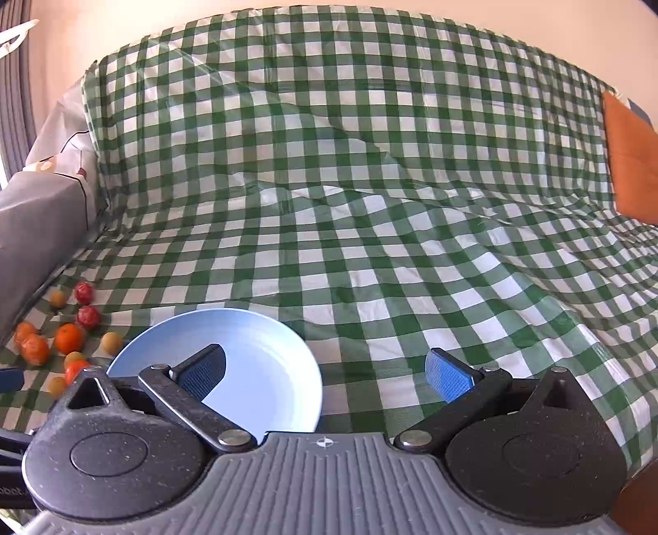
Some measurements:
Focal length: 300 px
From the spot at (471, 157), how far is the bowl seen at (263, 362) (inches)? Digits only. 24.2
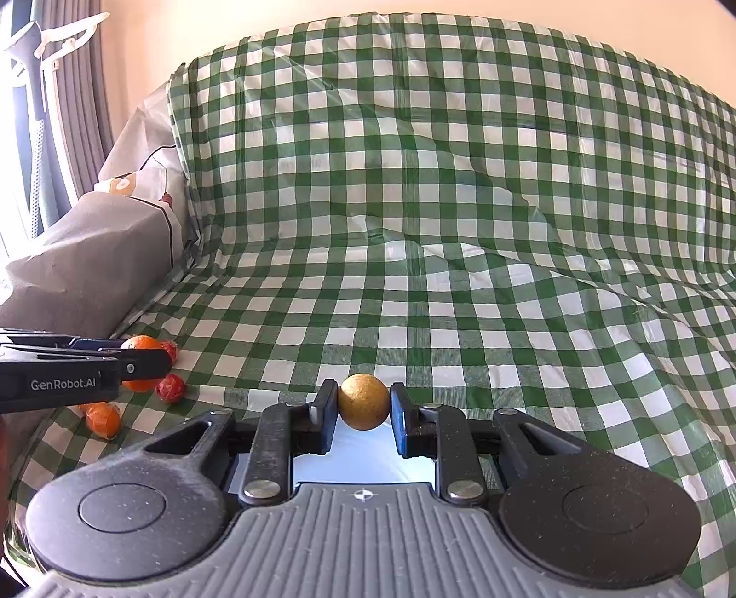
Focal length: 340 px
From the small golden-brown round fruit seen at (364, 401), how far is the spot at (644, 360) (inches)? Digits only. 15.6
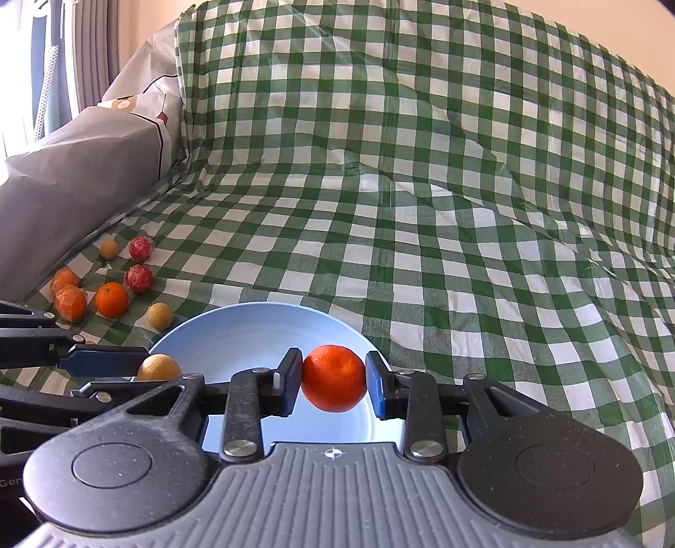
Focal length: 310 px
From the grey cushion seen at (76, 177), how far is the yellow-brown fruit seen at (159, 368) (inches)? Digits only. 14.1
